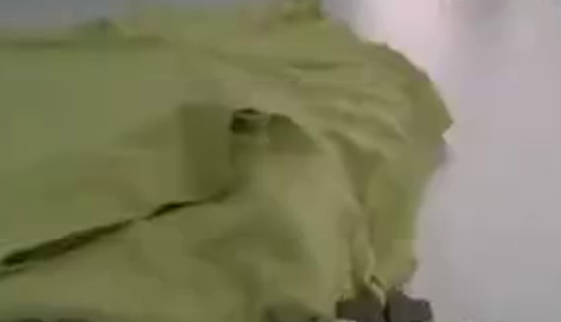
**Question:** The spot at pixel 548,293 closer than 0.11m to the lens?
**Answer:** no

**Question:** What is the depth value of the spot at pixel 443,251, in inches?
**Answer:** The range from the camera to the spot at pixel 443,251 is 10in.

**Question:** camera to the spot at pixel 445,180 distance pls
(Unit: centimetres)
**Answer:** The estimated depth of the spot at pixel 445,180 from the camera is 30cm.

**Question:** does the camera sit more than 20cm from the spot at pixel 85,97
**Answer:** yes

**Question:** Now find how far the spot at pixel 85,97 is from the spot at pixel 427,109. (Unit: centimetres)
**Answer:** The distance from the spot at pixel 427,109 to the spot at pixel 85,97 is 20cm.

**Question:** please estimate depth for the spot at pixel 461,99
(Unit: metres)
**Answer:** The distance between the lens and the spot at pixel 461,99 is 0.38m.

